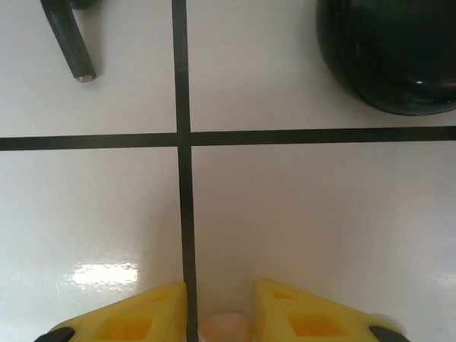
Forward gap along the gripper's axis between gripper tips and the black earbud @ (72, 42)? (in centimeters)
1.9 centimeters
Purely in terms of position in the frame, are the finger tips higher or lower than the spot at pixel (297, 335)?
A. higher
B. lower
A
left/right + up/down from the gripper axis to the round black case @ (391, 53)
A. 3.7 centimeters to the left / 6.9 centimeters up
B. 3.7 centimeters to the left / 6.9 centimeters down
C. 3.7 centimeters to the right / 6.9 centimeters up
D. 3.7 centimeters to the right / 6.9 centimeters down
C
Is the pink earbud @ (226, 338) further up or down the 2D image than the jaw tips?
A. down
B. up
A
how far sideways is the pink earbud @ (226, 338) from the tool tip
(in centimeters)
0.2 centimeters to the right
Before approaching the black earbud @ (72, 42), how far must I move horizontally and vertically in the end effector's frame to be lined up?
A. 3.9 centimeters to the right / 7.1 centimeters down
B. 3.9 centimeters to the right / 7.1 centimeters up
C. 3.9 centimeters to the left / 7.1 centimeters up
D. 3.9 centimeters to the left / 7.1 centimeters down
C
